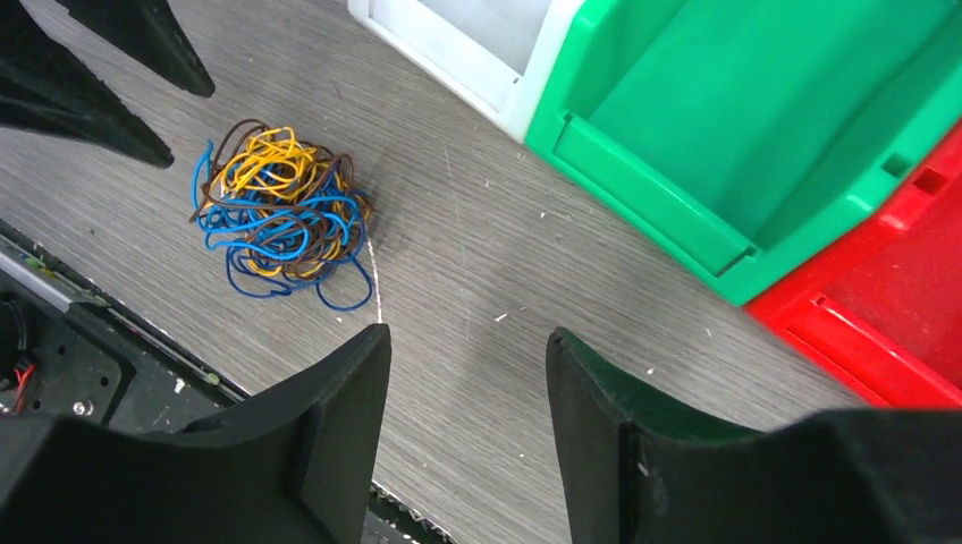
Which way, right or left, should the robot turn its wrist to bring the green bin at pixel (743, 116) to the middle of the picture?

Right

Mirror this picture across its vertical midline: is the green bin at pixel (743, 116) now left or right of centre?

Left

